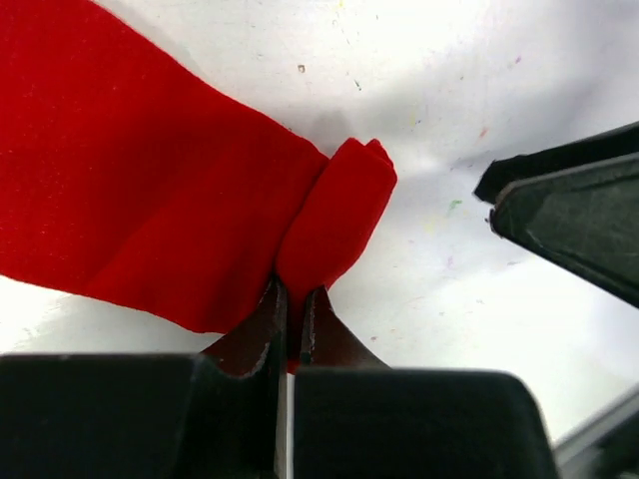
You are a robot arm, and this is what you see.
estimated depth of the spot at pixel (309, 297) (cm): 12.1
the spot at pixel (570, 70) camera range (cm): 21.8
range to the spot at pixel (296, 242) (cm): 13.9
